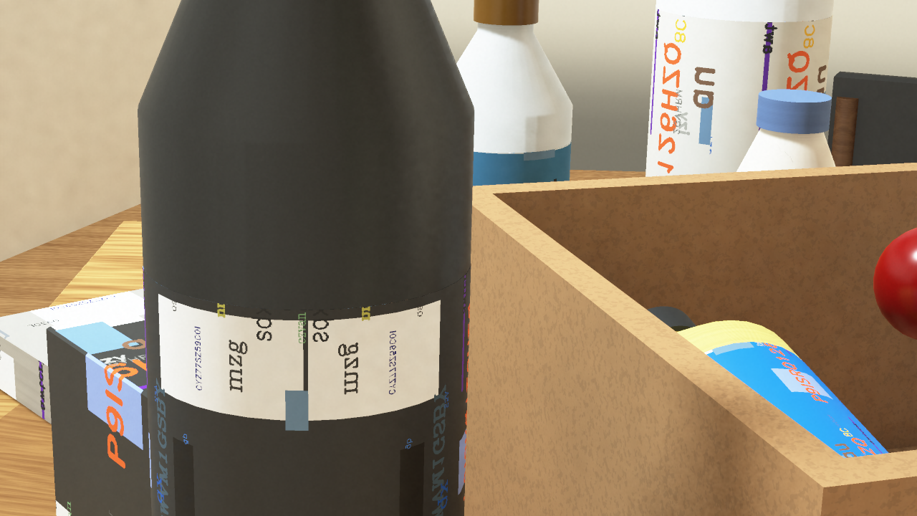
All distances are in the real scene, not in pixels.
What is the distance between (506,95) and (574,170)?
446.1 cm

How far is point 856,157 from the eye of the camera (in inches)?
78.87

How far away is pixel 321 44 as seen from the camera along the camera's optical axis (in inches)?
12.49

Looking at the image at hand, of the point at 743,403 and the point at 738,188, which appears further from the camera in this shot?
the point at 738,188

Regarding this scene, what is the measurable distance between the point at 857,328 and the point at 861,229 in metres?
0.04

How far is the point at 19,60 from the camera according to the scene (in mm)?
3969

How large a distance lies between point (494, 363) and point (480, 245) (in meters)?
0.04

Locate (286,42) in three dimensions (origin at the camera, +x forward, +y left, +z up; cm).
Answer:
(31.7, 3.5, 4.4)

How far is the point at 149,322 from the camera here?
34.8cm

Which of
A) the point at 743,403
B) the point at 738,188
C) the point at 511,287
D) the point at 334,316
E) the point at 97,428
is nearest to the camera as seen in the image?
the point at 334,316

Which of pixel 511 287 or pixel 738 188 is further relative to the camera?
pixel 738 188

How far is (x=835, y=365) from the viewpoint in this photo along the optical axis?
2.006 feet

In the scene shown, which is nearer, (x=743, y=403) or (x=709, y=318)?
(x=743, y=403)

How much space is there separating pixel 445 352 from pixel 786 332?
28.5cm

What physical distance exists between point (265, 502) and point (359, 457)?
0.075ft

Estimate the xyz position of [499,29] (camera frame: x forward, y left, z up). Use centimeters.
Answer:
(70.3, -1.9, 10.4)

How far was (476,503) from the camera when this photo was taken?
54.7 cm

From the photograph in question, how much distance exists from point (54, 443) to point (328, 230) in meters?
0.20

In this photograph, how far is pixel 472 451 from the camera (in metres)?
0.55

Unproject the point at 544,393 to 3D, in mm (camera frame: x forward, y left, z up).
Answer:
(472, -26, -42)

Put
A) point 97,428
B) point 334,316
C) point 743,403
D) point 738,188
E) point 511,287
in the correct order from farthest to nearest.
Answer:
point 738,188, point 511,287, point 97,428, point 743,403, point 334,316

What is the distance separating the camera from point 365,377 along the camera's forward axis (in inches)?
13.08

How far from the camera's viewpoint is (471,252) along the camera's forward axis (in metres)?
0.53
